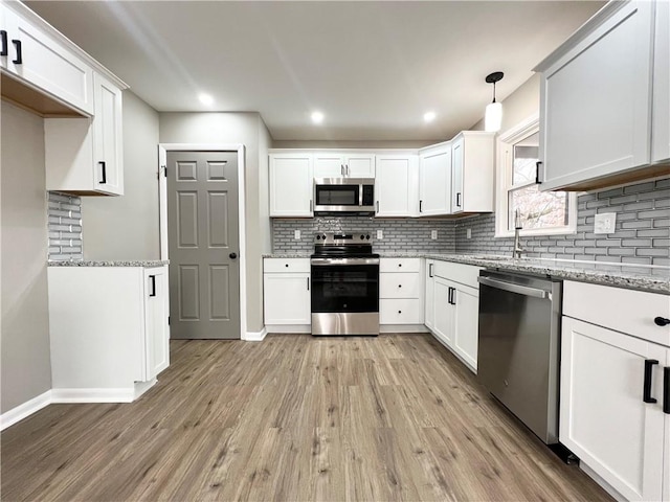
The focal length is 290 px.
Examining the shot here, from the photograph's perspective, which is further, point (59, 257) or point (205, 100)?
point (205, 100)

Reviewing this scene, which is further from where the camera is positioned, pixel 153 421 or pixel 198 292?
pixel 198 292

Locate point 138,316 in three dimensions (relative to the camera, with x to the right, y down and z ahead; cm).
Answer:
(-131, 44, 190)

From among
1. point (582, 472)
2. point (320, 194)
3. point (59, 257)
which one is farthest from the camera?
point (320, 194)

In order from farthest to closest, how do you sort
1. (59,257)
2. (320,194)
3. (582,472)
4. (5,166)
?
1. (320,194)
2. (59,257)
3. (5,166)
4. (582,472)

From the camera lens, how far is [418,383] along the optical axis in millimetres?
2133

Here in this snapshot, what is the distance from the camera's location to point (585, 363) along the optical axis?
3.93 feet

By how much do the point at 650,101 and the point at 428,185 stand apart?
2.35 m

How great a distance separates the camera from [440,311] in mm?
2857

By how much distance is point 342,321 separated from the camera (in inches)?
127

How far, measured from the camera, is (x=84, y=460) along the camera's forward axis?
1.38 metres

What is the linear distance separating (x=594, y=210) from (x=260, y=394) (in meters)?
2.49

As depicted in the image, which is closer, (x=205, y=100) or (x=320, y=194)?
(x=205, y=100)

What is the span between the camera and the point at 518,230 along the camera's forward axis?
2355 mm

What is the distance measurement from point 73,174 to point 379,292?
281 cm

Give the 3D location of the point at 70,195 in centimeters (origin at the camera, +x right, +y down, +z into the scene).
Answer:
(-189, -40, 204)

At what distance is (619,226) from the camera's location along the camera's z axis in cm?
163

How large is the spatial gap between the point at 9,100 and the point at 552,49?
351cm

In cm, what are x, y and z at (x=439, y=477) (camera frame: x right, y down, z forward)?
(46, 101, 127)

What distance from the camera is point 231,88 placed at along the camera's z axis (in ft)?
8.48

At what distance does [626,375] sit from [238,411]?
6.25ft

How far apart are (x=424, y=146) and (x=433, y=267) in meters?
1.77

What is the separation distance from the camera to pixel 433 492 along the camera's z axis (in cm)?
120
